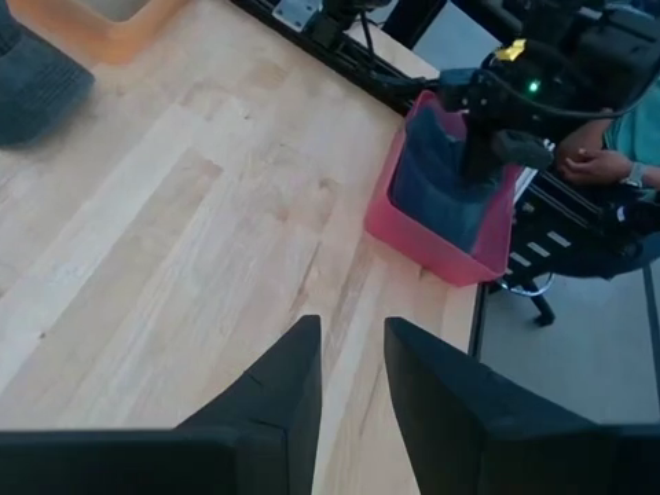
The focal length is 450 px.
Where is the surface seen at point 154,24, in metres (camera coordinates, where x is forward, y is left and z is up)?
(0.543, 0.219, 0.279)

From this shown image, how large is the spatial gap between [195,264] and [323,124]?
29.4 cm

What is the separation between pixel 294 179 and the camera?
0.56 meters

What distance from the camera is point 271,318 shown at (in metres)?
0.47

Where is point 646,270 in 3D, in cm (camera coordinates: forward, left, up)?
(260.4, -179.6, -13.0)

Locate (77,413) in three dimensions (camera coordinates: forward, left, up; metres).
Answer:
(0.349, 0.206, -0.135)

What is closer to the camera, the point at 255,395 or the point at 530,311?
the point at 255,395

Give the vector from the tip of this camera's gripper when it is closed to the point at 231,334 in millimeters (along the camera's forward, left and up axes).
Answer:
(328, 102, -67)

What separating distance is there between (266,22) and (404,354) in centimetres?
69.7

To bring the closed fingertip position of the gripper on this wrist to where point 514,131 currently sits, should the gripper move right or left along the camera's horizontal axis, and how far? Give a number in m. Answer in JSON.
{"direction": "right", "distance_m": 0.185}

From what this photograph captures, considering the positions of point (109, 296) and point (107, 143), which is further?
point (107, 143)

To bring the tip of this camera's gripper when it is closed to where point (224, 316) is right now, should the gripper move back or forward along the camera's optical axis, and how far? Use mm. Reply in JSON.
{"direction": "forward", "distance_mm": 333}

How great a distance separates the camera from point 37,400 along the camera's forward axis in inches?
13.37

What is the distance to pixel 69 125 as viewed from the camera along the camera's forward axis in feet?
1.49

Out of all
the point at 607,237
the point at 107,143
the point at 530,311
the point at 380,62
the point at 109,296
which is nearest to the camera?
the point at 109,296

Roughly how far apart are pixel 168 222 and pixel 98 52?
226 mm

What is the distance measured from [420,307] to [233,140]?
1.023 ft

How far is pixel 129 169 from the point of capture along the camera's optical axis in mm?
465

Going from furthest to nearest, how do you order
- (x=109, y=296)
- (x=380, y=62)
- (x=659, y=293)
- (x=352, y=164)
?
(x=659, y=293) > (x=380, y=62) > (x=352, y=164) > (x=109, y=296)

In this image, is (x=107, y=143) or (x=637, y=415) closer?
(x=107, y=143)

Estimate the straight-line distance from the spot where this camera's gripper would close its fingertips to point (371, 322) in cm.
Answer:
42.0

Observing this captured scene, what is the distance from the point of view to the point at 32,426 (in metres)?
0.33

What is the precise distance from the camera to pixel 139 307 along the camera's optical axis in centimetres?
40.8

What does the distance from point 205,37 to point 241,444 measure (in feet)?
2.18

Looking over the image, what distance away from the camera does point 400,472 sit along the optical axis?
45.6cm

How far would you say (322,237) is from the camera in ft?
1.78

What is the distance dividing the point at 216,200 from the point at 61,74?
198mm
